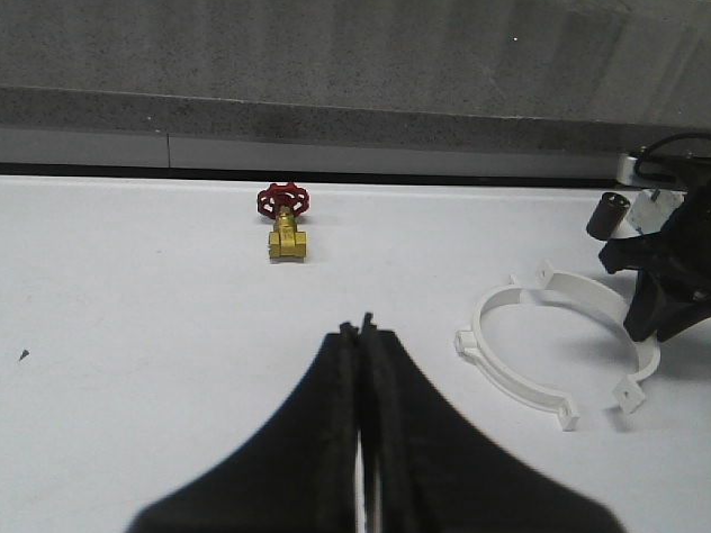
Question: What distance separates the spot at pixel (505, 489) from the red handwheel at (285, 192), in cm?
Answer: 48.6 centimetres

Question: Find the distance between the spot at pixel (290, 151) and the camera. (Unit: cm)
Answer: 59.7 centimetres

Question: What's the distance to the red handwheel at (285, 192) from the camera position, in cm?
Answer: 53.3 centimetres

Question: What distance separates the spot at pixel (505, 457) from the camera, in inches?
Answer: 2.9 inches

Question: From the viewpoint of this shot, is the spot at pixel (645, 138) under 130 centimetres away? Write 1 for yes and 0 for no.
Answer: 1

